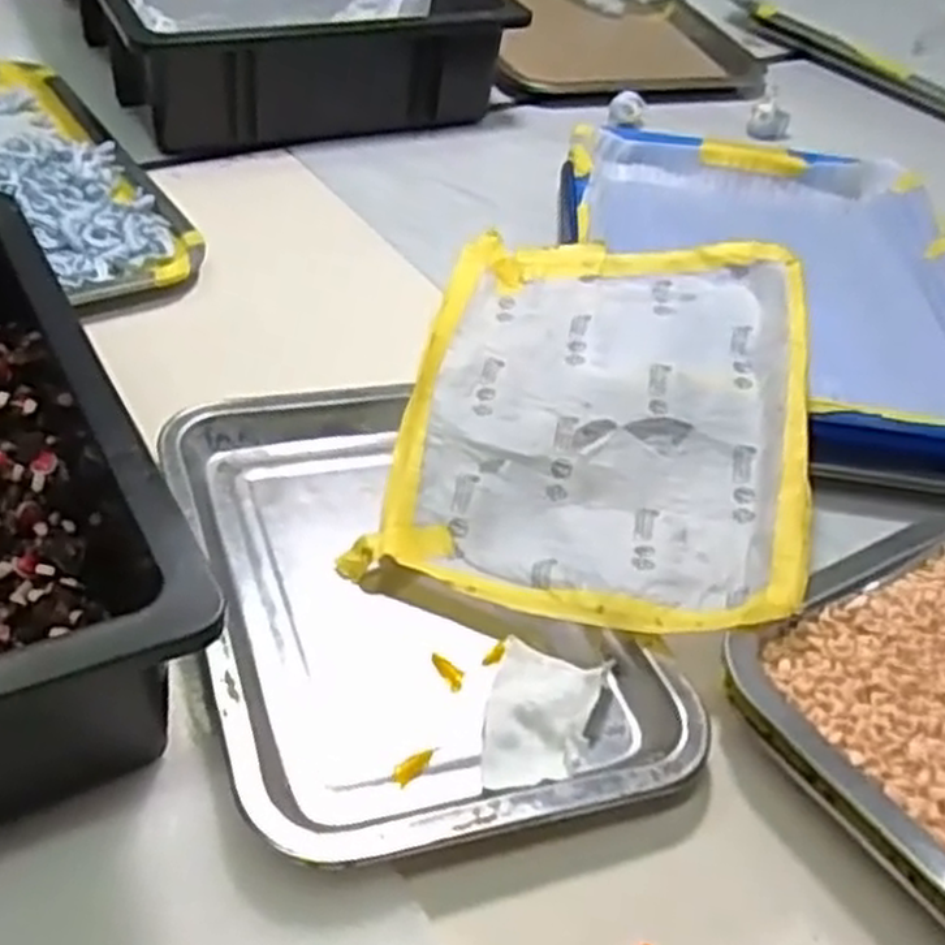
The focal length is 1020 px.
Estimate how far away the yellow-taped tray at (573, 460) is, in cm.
50.6
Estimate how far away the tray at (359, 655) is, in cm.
44.8
